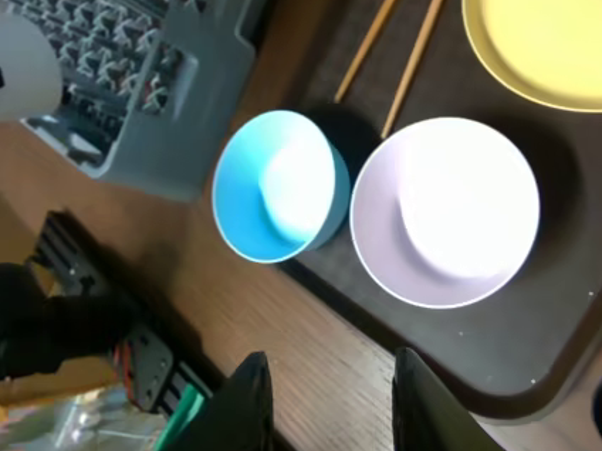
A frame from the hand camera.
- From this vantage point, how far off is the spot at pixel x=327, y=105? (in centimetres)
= 39
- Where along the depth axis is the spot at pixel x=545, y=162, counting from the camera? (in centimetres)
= 29
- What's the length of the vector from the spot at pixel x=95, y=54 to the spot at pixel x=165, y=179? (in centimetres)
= 24
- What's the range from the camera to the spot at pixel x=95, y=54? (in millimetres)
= 571
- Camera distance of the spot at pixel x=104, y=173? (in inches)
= 16
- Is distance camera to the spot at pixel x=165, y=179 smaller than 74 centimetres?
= yes
